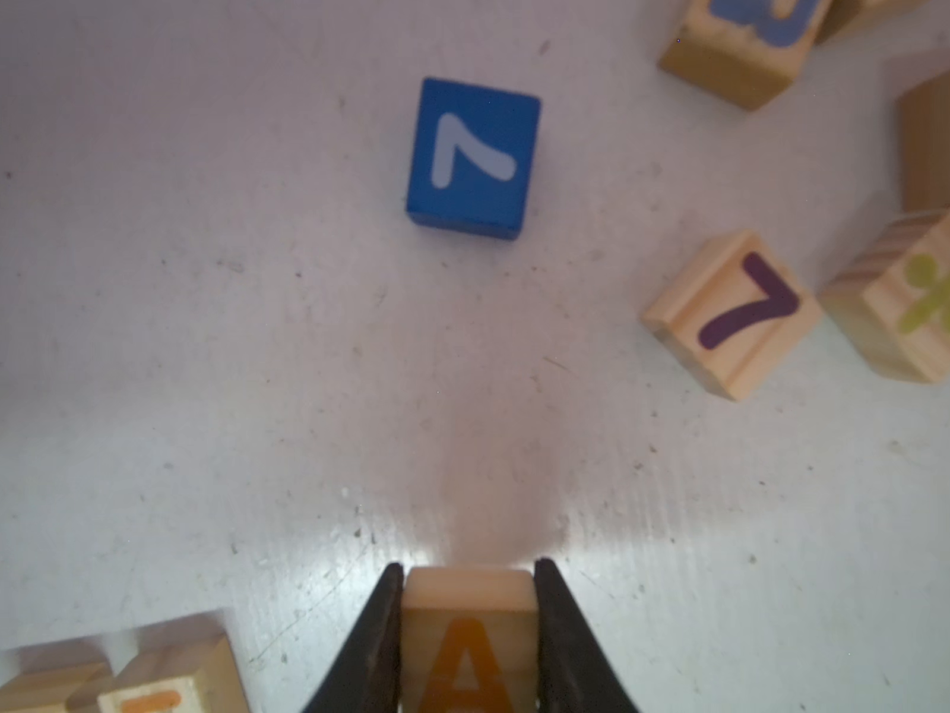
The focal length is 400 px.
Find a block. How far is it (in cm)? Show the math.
Pixel: (475, 135)
Opposite edges: (414, 150), (531, 168)
Apparent size = √((531 - 414)² + (168 - 150)²) = 118 px
True size ≈ 2.9 cm
Distance from the camera = focal length × true size / apparent size = 400 × 2.9 / 118 = 9.8 cm
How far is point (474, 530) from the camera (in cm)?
12.3
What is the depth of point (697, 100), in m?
0.111
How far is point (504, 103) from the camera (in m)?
0.098
